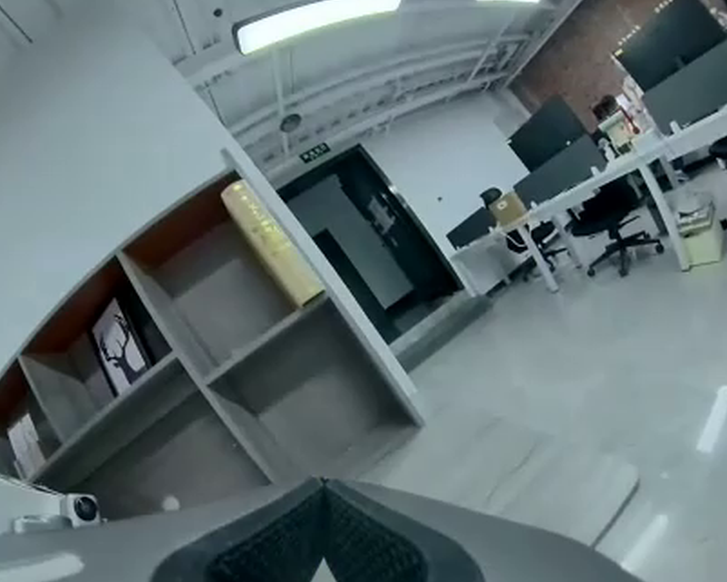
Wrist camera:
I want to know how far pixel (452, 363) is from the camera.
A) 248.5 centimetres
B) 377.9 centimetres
A
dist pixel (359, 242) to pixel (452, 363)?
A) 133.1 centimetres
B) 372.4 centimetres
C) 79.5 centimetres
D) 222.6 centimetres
D
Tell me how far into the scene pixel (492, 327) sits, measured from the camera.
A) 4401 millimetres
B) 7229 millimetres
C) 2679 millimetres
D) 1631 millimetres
C
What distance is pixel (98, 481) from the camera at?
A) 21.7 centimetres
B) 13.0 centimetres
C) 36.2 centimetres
C
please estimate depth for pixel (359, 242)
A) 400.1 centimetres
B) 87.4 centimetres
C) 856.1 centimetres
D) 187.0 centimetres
A
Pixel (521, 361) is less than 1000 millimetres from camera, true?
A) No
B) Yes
A
